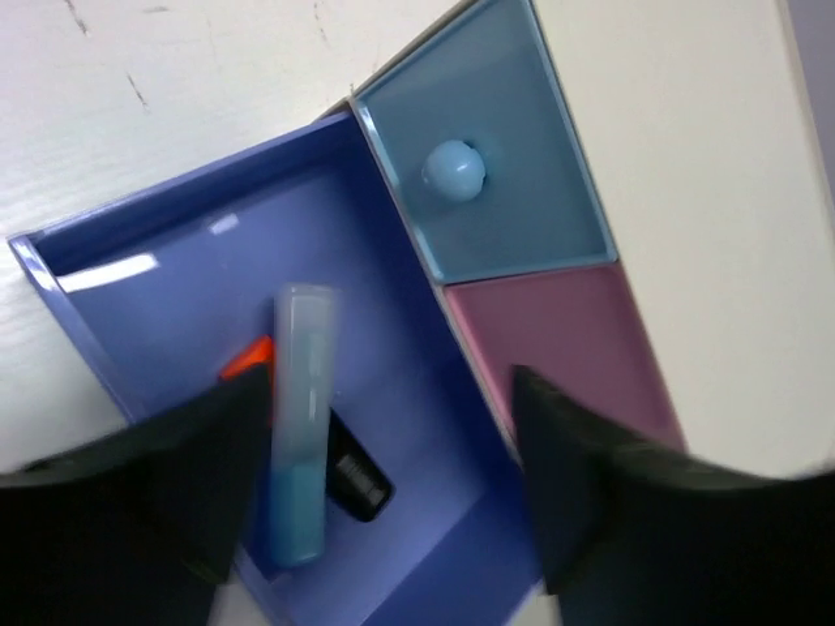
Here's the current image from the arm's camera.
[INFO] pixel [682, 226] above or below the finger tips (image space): above
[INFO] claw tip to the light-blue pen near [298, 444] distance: 0.084 m
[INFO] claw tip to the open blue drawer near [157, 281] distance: 0.122 m
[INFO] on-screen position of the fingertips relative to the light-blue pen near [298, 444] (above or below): above
